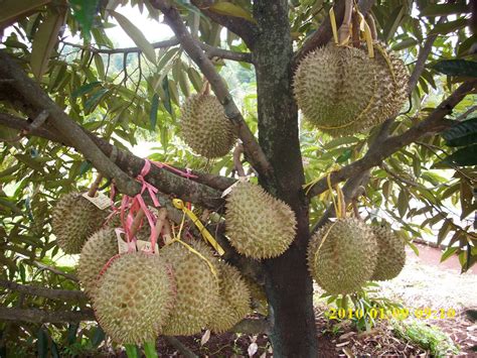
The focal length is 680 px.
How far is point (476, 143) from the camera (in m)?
1.29
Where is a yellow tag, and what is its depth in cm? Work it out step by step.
Location: (199, 226)
Opposite edges: (175, 199), (223, 253)
Apparent size = √((223 - 175)² + (253 - 199)²) = 72 px
True size ≈ 17.6 cm
Depth = focal length × true size / apparent size = 680 × 17.6 / 72 = 166.2 cm
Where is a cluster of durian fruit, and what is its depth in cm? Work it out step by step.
Location: (149, 280)
Opposite edges: (52, 228), (242, 319)
Apparent size = √((242 - 52)² + (319 - 228)²) = 211 px
True size ≈ 46.8 cm
Depth = focal length × true size / apparent size = 680 × 46.8 / 211 = 150.8 cm
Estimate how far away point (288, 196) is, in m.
1.85
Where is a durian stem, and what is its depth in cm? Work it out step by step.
Location: (355, 30)
Opposite edges: (355, 11), (356, 47)
Apparent size = √((356 - 355)² + (47 - 11)²) = 36 px
True size ≈ 8.9 cm
Depth = focal length × true size / apparent size = 680 × 8.9 / 36 = 168.1 cm
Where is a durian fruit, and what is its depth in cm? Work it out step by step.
Location: (191, 286)
Opposite edges: (190, 334), (193, 241)
Apparent size = √((193 - 190)² + (334 - 241)²) = 93 px
True size ≈ 20.7 cm
Depth = focal length × true size / apparent size = 680 × 20.7 / 93 = 151.4 cm
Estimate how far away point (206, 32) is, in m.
2.27
